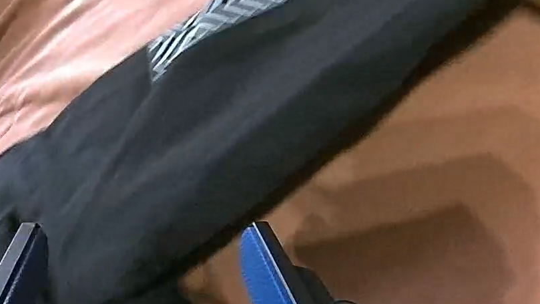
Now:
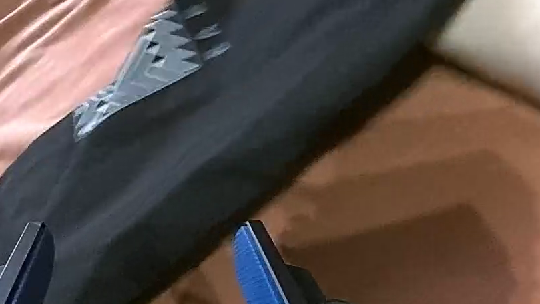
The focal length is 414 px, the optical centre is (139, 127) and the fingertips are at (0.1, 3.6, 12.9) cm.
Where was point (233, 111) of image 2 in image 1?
[327, 40]
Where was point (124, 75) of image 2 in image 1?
[216, 2]
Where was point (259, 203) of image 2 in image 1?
[347, 141]
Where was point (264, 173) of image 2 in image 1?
[361, 102]
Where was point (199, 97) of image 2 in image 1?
[293, 23]
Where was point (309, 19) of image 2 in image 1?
out of view
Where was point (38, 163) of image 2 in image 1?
[103, 99]
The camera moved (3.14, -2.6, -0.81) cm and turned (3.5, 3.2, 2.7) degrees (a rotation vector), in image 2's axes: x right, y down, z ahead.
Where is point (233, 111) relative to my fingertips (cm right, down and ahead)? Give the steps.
In image 1: (327, 40)
Lens distortion: too large to triangulate
Depth by eye: about 15.9 cm
Right of the camera = (x - centre x) * depth / focal length = (233 - 139) * 15.9 / 414 = 3.6 cm
Down from the camera = (y - centre y) * depth / focal length = (111 - 127) * 15.9 / 414 = -0.6 cm
From the fingertips = (right, down, depth) - fingertips = (3.6, -0.6, 15.9) - (0.1, 3.6, 12.9) = (3.5, -4.2, 3.0) cm
Would closing now pinch that exact spot? no
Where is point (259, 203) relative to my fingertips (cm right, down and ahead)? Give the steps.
In image 1: (347, 141)
Lens distortion: too large to triangulate
Depth by eye: about 15.5 cm
Right of the camera: about 4.7 cm
Down from the camera: about 3.0 cm
From the fingertips = (right, down, depth) - fingertips = (4.7, 3.0, 15.5) - (0.1, 3.6, 12.9) = (4.6, -0.6, 2.6) cm
Would closing now pinch that exact spot? no
